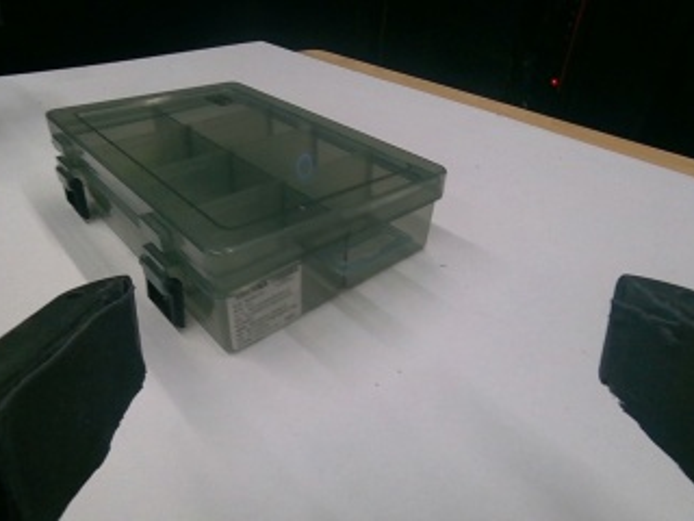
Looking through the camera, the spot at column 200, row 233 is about 6.7 inches away.
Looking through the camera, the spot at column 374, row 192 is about 8.3 inches away.
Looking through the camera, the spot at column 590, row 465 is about 6.3 inches away.
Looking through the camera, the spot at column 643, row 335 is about 3.1 inches away.
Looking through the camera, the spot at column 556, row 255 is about 10.4 inches away.
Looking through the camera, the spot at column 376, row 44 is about 56.0 inches away.
